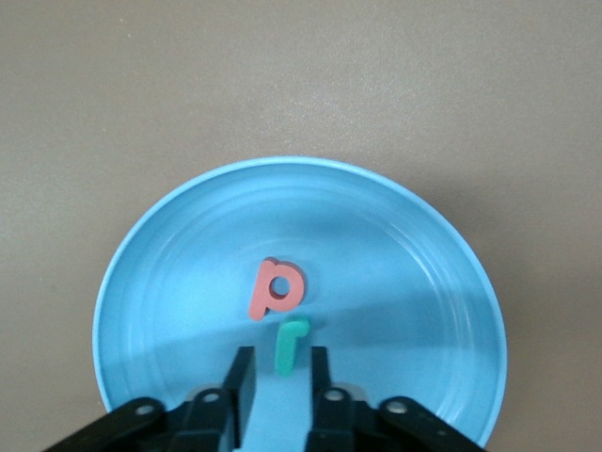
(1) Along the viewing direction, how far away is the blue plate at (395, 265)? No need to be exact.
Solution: 176 mm.
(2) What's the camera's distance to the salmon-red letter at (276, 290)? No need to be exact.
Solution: 184 mm.
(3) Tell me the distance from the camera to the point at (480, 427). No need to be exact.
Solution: 171 mm.
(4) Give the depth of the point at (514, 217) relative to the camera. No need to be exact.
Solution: 176 mm.
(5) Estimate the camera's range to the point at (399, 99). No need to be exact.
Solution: 172 mm.
